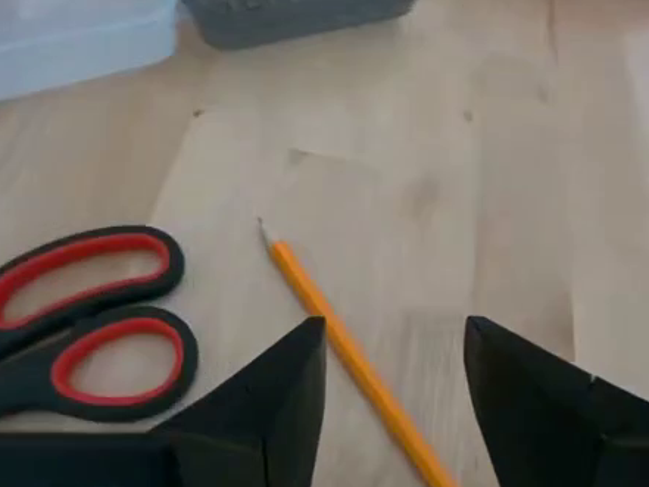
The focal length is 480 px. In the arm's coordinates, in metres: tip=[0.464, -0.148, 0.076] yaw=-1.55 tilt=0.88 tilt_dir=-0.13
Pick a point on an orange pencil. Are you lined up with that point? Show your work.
Orange pencil: pixel (396, 420)
Where the gripper would land if lowered straight down: (337, 403)
Gap right in the picture: about 0.021 m
Gap up in the picture: about -0.006 m
Picture right, in the arm's axes = (cos(yaw), sin(yaw)) = (cos(-1.55), sin(-1.55)) = (0.021, -1.000)
Picture up, in the arm's axes = (-sin(yaw), cos(yaw)) = (1.000, 0.021)
Move = gap right * picture right + gap up * picture up = 0.021 * (0.021, -1.000) + (-0.006) * (1.000, 0.021) = (-0.006, -0.021) m
Goal = tip + move = (0.464, -0.148) + (-0.006, -0.021) = (0.458, -0.169) m
Distance to move = sqrt((-0.006)^2 + (-0.021)^2) = 0.022 m
Lined up (within 0.02 m)? 0.022 >= 0.02, so no
